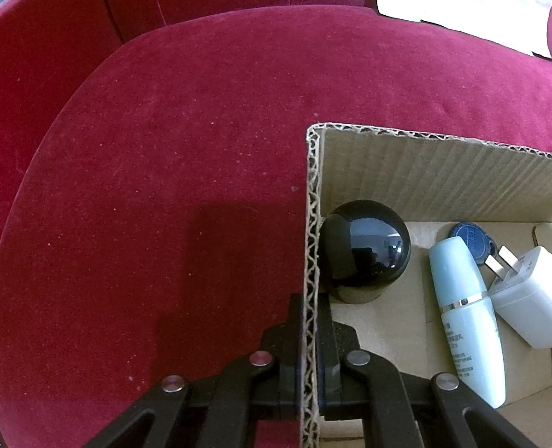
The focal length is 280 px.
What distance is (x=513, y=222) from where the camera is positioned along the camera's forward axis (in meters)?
0.133

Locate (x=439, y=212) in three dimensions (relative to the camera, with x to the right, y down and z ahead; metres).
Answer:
(0.086, -0.007, 0.131)

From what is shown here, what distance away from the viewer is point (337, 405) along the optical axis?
0.061 m

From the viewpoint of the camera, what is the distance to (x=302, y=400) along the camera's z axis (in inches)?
2.35

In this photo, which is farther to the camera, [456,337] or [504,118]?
[504,118]

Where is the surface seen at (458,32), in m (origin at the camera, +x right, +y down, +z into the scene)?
(0.218, -0.242, 0.237)

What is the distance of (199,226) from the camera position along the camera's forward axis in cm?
15.7

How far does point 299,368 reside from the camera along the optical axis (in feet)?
0.233

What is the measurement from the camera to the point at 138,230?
0.528 feet

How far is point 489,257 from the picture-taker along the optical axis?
11.3 centimetres

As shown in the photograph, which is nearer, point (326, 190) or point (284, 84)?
point (326, 190)

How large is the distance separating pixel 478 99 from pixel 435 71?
0.047 meters

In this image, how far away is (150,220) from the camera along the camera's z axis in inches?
6.42

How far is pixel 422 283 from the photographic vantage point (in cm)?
12.7

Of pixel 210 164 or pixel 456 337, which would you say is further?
pixel 210 164

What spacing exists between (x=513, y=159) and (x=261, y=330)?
0.456 ft

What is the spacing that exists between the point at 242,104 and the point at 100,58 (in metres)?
0.304

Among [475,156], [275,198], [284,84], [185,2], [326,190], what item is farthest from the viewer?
[185,2]

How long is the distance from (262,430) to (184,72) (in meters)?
0.281

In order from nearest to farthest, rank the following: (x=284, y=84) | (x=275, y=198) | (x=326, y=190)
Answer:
(x=326, y=190), (x=275, y=198), (x=284, y=84)

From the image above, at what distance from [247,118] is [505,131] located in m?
0.207

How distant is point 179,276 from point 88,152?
0.156m

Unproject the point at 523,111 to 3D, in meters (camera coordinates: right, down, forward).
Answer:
(0.229, -0.110, 0.175)
